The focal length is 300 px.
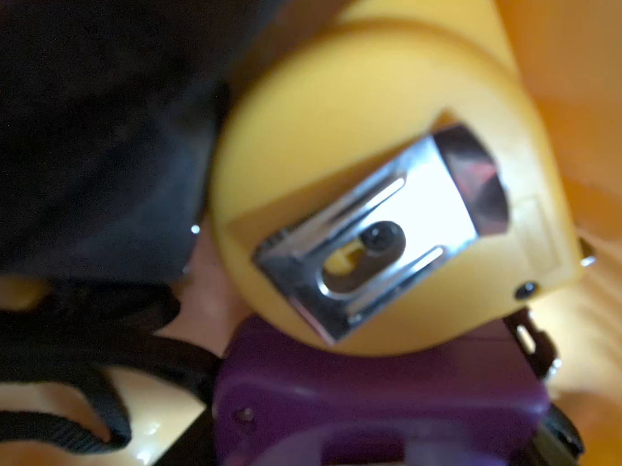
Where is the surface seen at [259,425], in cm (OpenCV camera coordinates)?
(-0.9, 3.5, 6.3)

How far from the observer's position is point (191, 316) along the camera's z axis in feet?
0.28

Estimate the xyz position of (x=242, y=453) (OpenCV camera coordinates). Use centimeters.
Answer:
(-1.3, 4.2, 6.6)

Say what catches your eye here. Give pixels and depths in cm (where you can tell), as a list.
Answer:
- yellow tape measure [348,124]: 4.1 cm
- purple tape measure [375,398]

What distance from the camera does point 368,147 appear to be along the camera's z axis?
4.2 centimetres

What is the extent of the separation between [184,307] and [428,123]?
7.2cm

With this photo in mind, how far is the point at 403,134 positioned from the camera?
0.135ft

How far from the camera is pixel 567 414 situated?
0.10m

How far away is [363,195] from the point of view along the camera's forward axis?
0.04 m

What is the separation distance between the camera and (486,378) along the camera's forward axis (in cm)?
5.8

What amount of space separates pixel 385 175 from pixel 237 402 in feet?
0.16

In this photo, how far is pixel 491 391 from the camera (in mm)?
56

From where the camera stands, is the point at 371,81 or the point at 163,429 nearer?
the point at 371,81

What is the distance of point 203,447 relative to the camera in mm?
76

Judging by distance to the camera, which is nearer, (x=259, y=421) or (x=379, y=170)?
(x=379, y=170)

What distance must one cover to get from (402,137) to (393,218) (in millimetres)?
11
